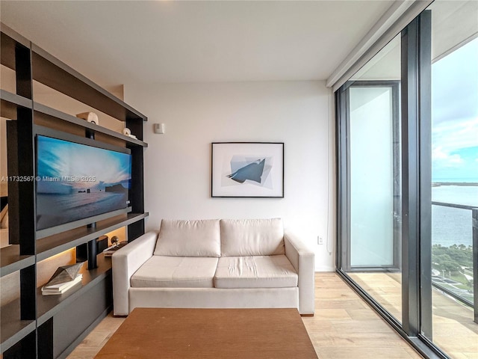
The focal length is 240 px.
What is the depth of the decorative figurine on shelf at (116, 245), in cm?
285.5
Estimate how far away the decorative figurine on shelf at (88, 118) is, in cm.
215.6
